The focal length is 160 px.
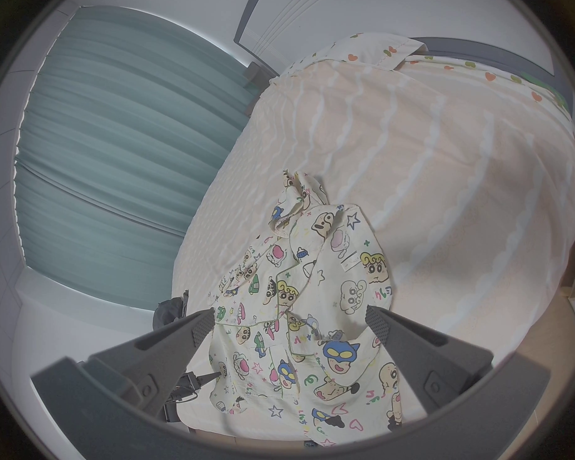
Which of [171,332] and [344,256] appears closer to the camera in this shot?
[171,332]

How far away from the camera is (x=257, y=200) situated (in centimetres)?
46.4

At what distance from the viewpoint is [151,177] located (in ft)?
3.765

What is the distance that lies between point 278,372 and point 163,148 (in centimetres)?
165.1

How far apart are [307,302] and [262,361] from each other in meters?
0.161

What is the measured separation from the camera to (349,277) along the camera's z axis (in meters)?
0.202

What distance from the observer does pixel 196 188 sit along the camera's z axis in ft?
4.640

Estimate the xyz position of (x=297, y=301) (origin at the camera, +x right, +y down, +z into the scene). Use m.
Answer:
(0.017, 0.116, 0.248)

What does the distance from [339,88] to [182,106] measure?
1410mm

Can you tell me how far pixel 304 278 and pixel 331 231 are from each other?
85 mm

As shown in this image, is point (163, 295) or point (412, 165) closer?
point (412, 165)

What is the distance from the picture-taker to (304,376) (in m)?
0.180

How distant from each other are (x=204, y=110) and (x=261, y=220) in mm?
1345

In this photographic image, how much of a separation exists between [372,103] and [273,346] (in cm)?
45.3

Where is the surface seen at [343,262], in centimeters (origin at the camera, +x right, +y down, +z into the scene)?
(7.8, 4.5, 21.4)

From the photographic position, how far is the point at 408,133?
0.586 ft

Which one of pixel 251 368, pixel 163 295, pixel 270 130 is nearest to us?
pixel 251 368

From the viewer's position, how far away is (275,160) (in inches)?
18.23

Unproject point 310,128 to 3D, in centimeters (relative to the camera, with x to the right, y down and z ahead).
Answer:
(5.1, -22.3, 31.5)

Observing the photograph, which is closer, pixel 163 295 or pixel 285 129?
pixel 285 129

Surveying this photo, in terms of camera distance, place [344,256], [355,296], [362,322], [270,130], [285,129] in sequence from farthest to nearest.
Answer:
[270,130], [285,129], [344,256], [355,296], [362,322]

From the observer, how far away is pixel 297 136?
373mm

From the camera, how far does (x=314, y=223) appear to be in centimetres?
24.1
